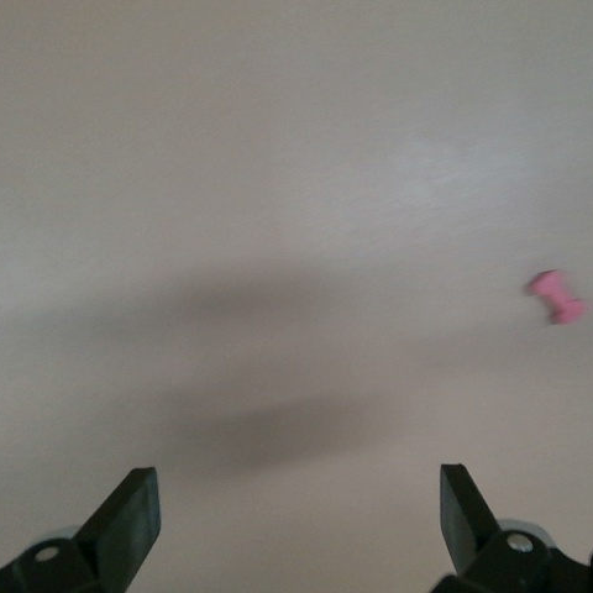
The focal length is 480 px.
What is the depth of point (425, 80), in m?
0.267
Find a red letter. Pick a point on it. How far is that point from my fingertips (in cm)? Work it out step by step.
Where the fingertips would meet: pixel (301, 472), depth ~ 16.4 cm
Red letter: pixel (556, 298), depth ~ 28.5 cm
Forward = object depth - fingertip depth = 28.5 - 16.4 = 12.1 cm
Right of the fingertips ~ 14.5 cm
Down from the fingertips ~ -6.0 cm
Total distance = sqrt(forward**2 + right**2 + down**2) = sqrt(12.1**2 + 14.5**2 + (-6.0)**2) = 19.8 cm
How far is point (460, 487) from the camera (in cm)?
13.0
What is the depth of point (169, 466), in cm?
29.4
